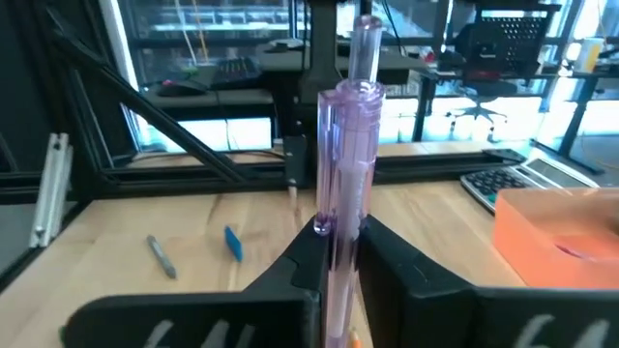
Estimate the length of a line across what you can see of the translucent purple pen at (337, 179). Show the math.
Physical size ≈ 1.4 cm
Edges: (319, 177), (370, 184)
Apparent size = √((370 − 319)² + (184 − 177)²) = 51 px
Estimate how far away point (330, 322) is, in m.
0.10
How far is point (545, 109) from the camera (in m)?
3.44
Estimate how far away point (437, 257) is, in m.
0.37
